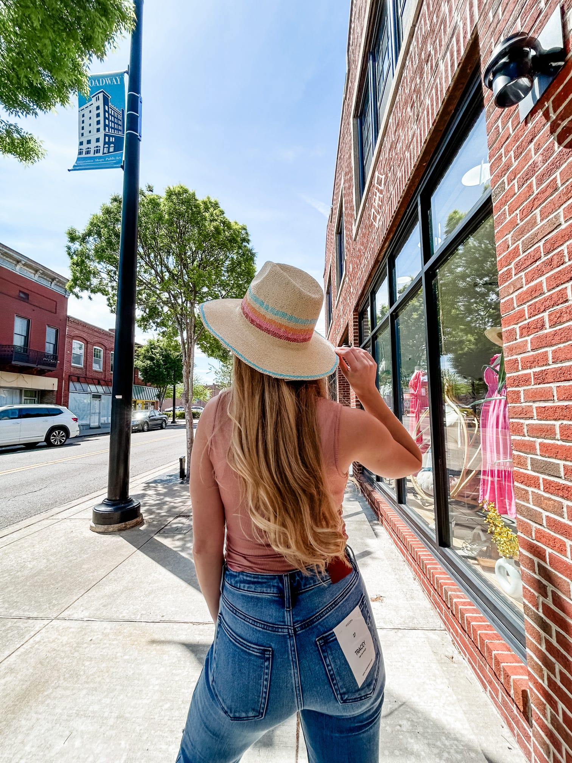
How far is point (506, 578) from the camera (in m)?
2.289
